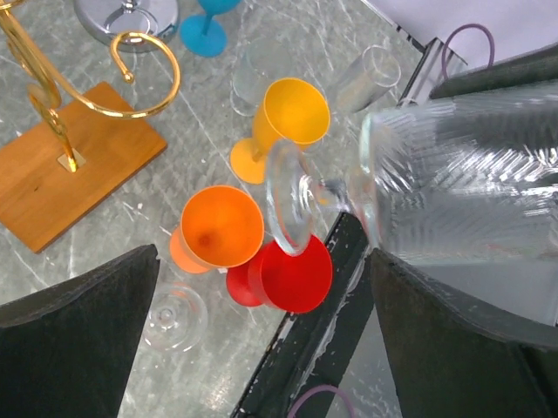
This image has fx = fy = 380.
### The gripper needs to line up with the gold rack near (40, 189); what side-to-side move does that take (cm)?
28.2 cm left

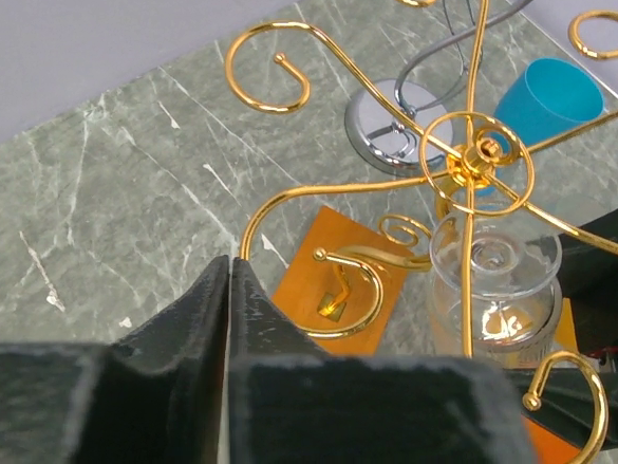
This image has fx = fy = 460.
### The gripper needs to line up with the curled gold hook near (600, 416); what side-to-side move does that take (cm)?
17.2 cm right

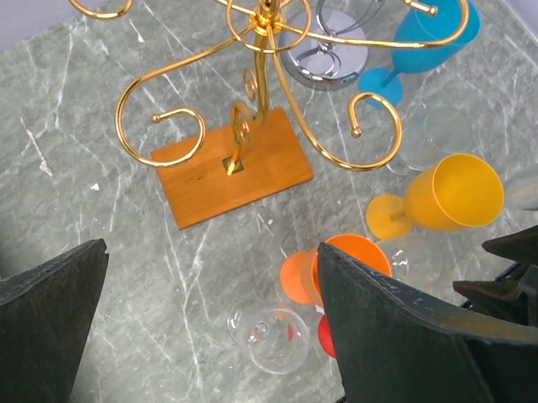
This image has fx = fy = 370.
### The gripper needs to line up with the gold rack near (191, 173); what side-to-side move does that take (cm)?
4.4 cm left

